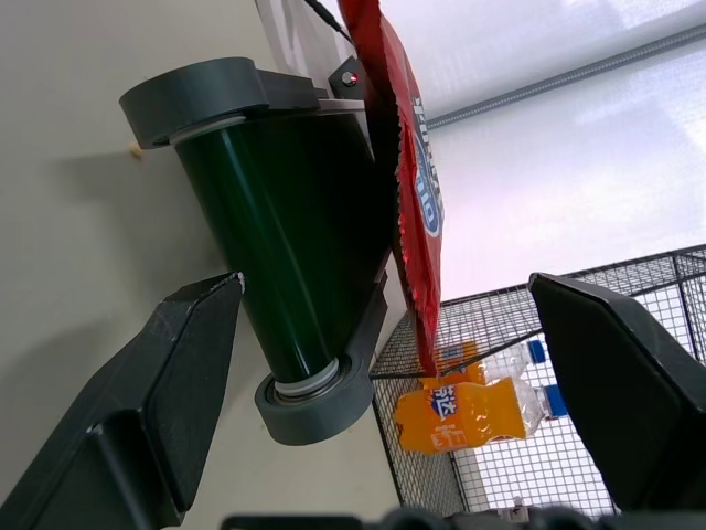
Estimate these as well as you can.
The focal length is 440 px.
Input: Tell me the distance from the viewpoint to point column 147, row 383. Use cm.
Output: roughly 6.2 centimetres
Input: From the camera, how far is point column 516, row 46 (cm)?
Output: roughly 81.3 centimetres
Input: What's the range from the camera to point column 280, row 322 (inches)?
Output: roughly 5.5 inches
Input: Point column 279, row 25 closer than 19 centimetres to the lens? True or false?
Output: false
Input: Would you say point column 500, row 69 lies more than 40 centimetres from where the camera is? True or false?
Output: true
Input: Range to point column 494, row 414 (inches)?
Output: roughly 16.0 inches
